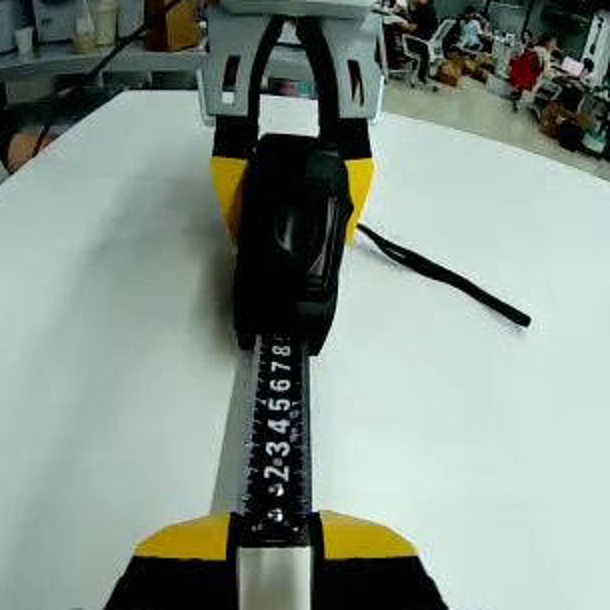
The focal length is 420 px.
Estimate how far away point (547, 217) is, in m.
0.364
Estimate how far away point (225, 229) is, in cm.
27.5
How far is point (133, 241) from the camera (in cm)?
25.7
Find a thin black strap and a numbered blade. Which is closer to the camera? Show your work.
Thin black strap: pixel (405, 257), depth ≈ 26.6 cm
Numbered blade: pixel (277, 491), depth ≈ 12.5 cm
Compare the depths: 12.5 < 26.6
Answer: numbered blade
